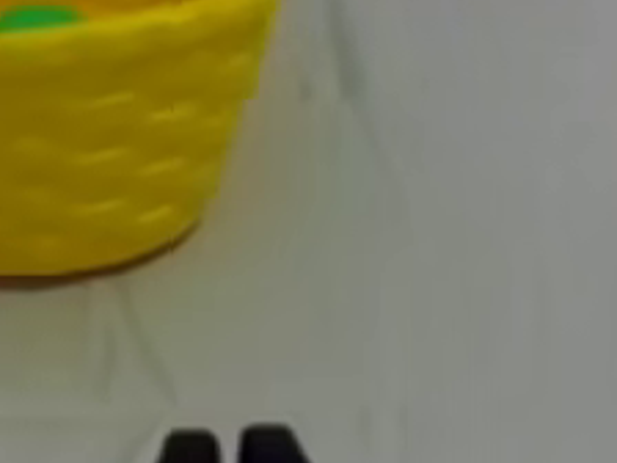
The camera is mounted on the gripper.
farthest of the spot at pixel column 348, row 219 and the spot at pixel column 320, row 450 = spot at pixel column 348, row 219
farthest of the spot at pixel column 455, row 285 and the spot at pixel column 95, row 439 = spot at pixel column 455, row 285
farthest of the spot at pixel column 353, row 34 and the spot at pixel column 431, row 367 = spot at pixel column 353, row 34
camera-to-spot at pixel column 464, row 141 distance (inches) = 19.6
